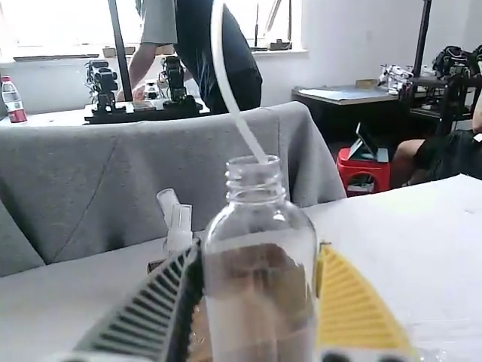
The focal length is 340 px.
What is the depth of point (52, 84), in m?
1.844
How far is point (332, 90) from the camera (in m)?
2.248
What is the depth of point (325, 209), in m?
0.603
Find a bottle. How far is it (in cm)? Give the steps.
Position in the image: (260, 241)
Edge pixels: (202, 259), (315, 259)
Apparent size = 315 - 202 = 113 px
Real size ≈ 3.9 cm
Depth = focal length · real size / apparent size = 340 · 3.9 / 113 = 11.7 cm
